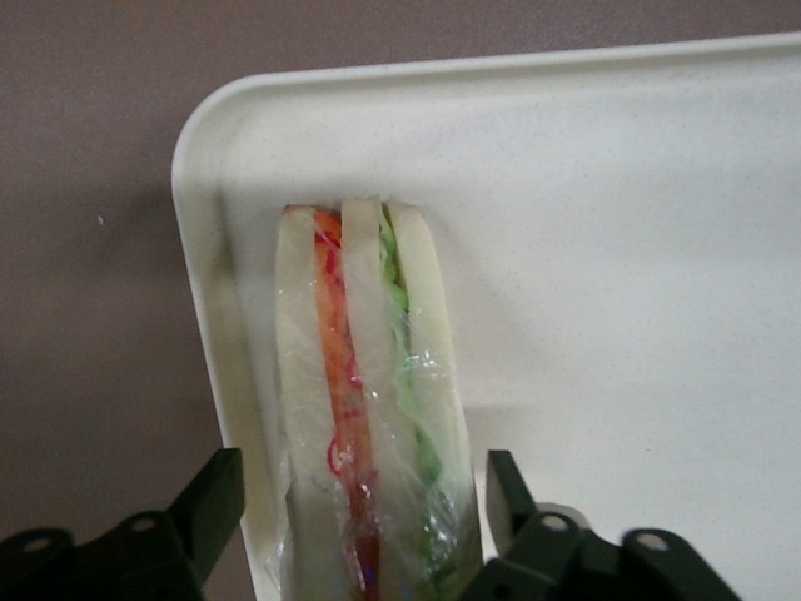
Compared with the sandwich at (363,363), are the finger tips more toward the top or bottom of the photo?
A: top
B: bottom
B
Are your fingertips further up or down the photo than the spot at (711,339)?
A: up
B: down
B
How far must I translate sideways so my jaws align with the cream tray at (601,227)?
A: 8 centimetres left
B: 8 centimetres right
B
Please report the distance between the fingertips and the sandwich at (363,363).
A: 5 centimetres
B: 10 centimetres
A
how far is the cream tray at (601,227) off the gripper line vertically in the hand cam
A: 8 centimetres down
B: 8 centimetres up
B
